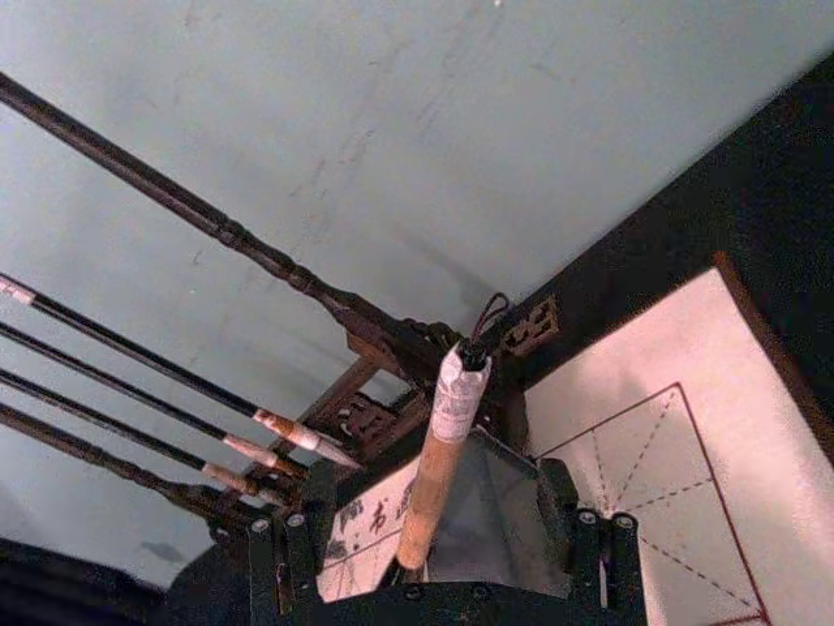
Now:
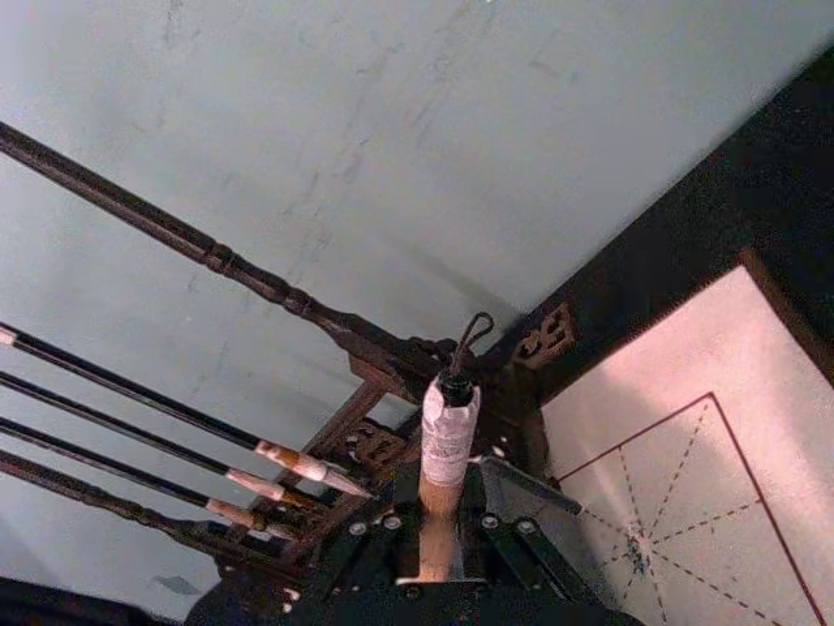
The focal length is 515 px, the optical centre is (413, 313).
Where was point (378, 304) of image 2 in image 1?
[375, 287]
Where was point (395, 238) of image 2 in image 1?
[395, 224]
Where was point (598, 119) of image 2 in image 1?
[594, 122]
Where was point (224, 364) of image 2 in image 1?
[223, 337]
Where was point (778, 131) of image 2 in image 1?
[759, 144]
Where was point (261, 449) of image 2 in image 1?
[258, 416]
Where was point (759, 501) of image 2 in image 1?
[710, 479]
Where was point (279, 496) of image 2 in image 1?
[272, 462]
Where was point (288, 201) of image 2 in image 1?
[295, 183]
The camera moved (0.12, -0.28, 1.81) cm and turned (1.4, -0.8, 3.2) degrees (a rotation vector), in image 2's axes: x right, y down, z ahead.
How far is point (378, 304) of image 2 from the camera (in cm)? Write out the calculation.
Match in image 1: (375, 287)
Lens distortion: small
Without the rotation = (375, 287) rotated by (-1.4, 0.8, -3.2) degrees = (381, 302)
Disparity in x = 381 - 378 = 3 px, too small to triangulate
Depth by eye: about 39.8 cm
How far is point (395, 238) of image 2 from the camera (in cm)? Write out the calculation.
Match in image 1: (395, 224)
Lens distortion: small
Without the rotation = (395, 224) rotated by (-1.4, 0.8, -3.2) degrees = (398, 238)
Disparity in x = 398 - 395 = 3 px, too small to triangulate
Depth by eye: about 35.8 cm
